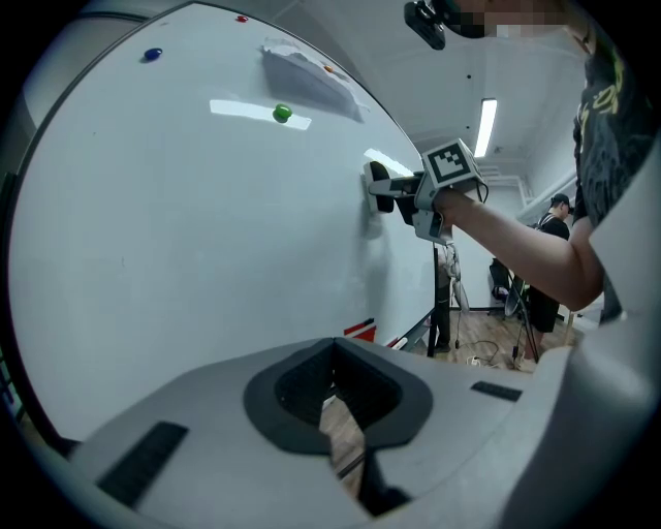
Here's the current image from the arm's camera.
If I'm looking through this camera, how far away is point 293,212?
Approx. 0.204 meters.
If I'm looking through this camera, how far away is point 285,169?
Approx. 0.196 meters.
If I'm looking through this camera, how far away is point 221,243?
Approx. 0.144 meters.
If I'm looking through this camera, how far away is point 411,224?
Approx. 0.310 meters.
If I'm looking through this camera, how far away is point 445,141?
Approx. 2.227 meters.
